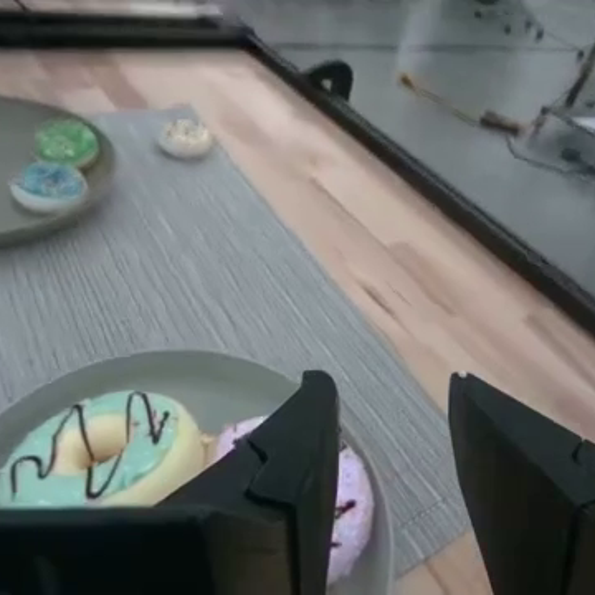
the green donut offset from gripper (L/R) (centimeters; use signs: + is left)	+23.2
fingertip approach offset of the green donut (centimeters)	34.7
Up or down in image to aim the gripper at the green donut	up
